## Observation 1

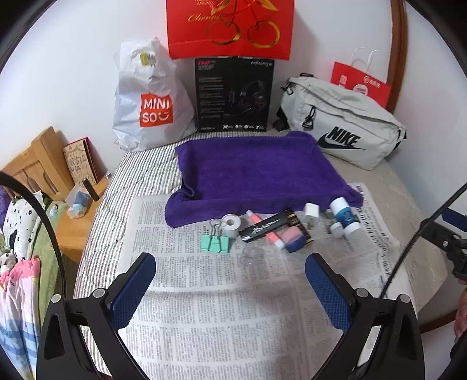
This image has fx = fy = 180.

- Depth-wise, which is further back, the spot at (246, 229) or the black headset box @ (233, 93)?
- the black headset box @ (233, 93)
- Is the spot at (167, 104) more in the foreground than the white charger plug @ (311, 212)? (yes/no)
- no
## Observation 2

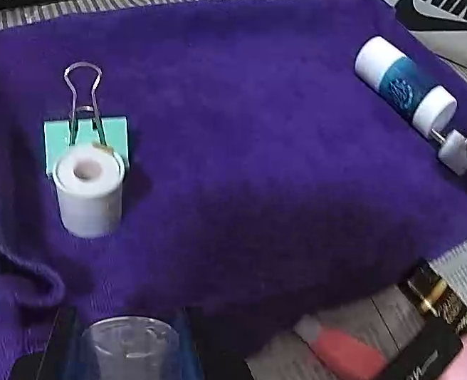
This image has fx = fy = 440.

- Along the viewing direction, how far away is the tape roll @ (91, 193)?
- 16.6 cm
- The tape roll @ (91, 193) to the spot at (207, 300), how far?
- 6.5 cm
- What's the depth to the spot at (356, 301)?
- 19.7 cm
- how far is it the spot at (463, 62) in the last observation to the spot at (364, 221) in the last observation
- 28.9 cm
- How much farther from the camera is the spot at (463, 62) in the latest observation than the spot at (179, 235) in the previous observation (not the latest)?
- 11.2 cm
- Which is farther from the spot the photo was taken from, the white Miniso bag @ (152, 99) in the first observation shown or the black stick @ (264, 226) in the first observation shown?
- the white Miniso bag
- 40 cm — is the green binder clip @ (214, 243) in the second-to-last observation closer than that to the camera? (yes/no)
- yes
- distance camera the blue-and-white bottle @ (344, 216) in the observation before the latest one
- 28.0 cm
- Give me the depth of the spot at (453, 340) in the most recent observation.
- 16.0 cm
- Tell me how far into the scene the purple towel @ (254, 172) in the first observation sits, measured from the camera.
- 38.6 cm
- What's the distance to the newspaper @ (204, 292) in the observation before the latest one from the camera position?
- 22.4 cm
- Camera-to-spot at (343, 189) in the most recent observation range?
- 23.9 cm
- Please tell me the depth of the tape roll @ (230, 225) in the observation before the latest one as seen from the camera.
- 27.0 cm
